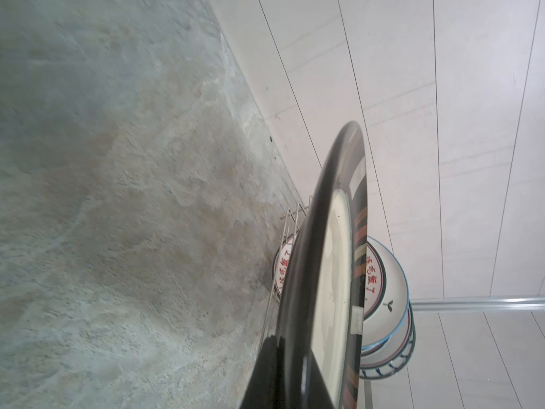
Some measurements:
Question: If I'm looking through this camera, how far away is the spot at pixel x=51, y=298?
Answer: Roughly 15.2 cm.

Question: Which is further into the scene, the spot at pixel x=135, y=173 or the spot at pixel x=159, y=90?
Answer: The spot at pixel x=159, y=90.

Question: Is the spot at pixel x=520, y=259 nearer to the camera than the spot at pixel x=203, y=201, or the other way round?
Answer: The spot at pixel x=203, y=201.

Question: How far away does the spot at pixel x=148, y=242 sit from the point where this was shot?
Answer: Roughly 21.6 cm.

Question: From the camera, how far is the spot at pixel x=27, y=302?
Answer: Roughly 14.2 cm.

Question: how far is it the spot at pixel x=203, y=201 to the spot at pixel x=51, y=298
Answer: Roughly 16.2 cm.

